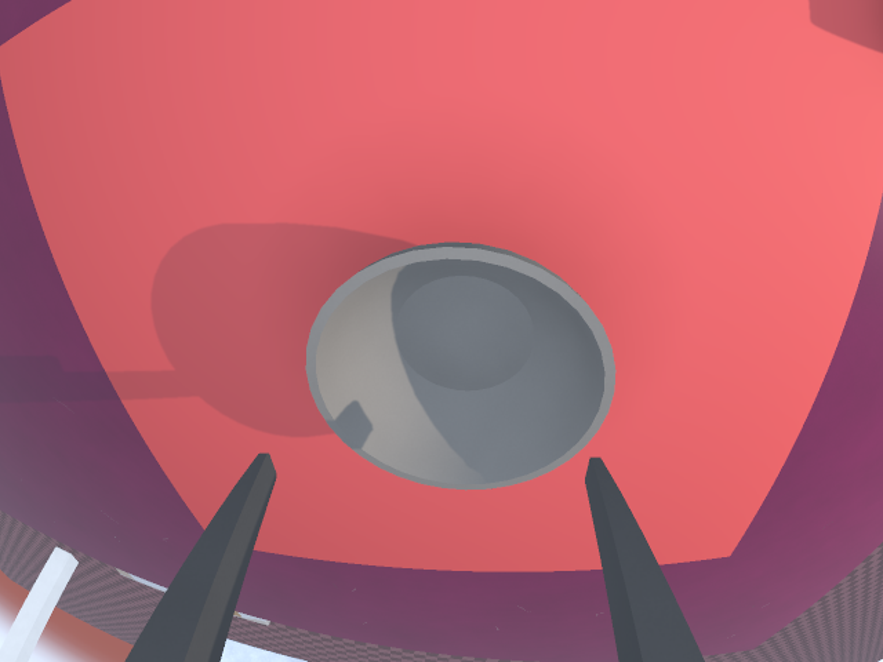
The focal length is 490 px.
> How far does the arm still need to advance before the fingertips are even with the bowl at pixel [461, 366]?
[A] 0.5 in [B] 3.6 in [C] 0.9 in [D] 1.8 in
D
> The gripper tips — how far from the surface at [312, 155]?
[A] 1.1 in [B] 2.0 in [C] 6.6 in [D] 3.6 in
D
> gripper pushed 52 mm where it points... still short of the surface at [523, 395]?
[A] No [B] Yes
A
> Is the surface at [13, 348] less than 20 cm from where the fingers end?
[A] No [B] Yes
A
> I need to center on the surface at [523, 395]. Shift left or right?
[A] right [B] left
A
